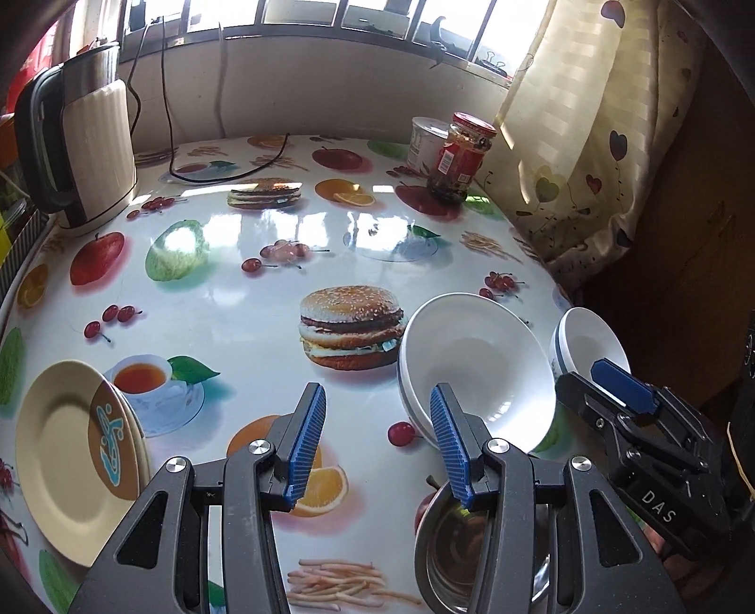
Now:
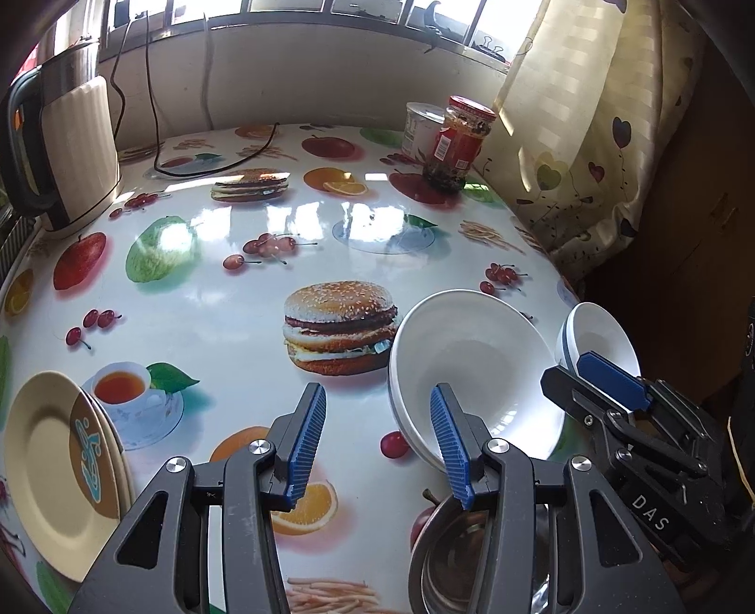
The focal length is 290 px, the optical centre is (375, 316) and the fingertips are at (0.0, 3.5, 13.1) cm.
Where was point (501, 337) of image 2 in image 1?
[500, 337]
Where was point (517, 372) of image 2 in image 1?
[513, 368]
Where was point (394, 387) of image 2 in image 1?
[404, 379]
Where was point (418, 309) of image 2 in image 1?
[424, 309]
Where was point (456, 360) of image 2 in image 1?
[460, 356]
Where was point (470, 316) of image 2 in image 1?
[472, 317]
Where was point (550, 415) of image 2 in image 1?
[543, 407]
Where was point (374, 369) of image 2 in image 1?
[382, 365]
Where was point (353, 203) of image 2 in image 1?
[359, 213]
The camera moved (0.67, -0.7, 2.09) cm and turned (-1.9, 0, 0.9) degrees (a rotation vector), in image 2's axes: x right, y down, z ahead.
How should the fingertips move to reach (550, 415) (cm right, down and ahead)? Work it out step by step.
Same point in image 1: (543, 407)
Lens distortion: too large to triangulate
Depth by eye ≈ 13.9 cm
Right of the camera ≈ 10.2 cm
Down from the camera ≈ 5.7 cm
Offset = (right, down, depth) − fingertips = (10.2, 5.7, 13.9) − (0.0, 3.5, 13.1) = (10.2, 2.2, 0.8) cm
If I closed now, would that point be between the fingertips? no
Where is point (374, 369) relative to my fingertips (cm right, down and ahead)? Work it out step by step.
Same point in image 1: (382, 365)
Lens distortion: small
With the camera's turn undone = (382, 365) rotated by (1.9, 0, -0.9) degrees = (383, 355)
Parallax in y = 355 − 369 = -14 px
Pixels from centre = 355 − 316 = 39 px
Depth = (focal length × move down − pixels from centre × move ahead) ÷ parallax = (290 × (-0.7) − 39 × 2.09) ÷ (-14) = (-203 − 81.51) ÷ (-14) = -284.51 ÷ (-14) = 20.3 cm
Right of the camera = (x − centre x) × depth ÷ focal length = (374 − 375) × 20.3 ÷ 290 = -0.1 cm
Down from the camera = (y − centre y) × depth ÷ focal length = (369 − 316) × 20.3 ÷ 290 = 3.7 cm
Offset = (right, down, depth) − fingertips = (-0.1, 3.7, 20.3) − (0.0, 3.5, 13.1) = (-0.1, 0.2, 7.2) cm
If I closed now, would that point be between the fingertips? no
